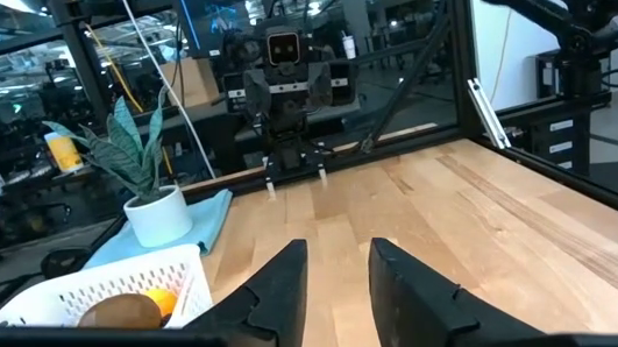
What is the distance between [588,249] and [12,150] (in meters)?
3.890

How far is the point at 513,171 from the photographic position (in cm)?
56.1

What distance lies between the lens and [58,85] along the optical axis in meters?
3.063

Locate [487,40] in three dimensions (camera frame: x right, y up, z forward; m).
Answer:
(1.481, 1.107, 3.179)

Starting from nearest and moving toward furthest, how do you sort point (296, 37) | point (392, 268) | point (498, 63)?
point (392, 268), point (296, 37), point (498, 63)

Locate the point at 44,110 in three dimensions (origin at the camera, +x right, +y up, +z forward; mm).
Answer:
(-2183, 522, 3089)

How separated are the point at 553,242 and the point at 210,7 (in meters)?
0.899

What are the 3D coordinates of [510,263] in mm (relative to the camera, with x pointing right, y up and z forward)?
(198, -89, 367)

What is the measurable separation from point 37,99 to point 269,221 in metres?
3.347

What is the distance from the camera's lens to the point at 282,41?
1.814 ft

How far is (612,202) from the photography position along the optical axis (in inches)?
16.64

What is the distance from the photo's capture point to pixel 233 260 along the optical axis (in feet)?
1.673

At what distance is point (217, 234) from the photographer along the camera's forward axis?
0.594 meters

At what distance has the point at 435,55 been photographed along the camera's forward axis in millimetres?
727

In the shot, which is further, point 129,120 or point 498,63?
point 498,63

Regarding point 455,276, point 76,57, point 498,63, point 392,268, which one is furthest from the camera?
point 498,63

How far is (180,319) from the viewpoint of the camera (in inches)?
11.01

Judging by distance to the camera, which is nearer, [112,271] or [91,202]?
[112,271]

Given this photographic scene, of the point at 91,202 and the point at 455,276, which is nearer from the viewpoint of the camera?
the point at 455,276

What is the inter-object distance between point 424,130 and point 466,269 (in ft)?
1.510

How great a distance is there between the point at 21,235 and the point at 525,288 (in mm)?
4117

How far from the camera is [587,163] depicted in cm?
76.7

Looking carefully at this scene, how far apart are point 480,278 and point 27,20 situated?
3.716m
